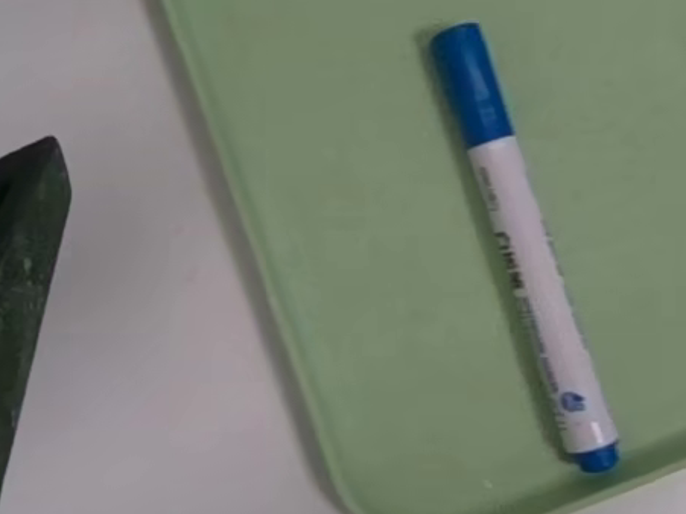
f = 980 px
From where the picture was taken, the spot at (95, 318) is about 32 cm away.
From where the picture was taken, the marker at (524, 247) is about 30 cm away.
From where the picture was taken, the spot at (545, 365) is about 30 cm away.
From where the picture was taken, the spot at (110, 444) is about 32 cm away.
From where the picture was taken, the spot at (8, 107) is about 32 cm away.
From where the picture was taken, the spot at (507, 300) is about 32 cm away.
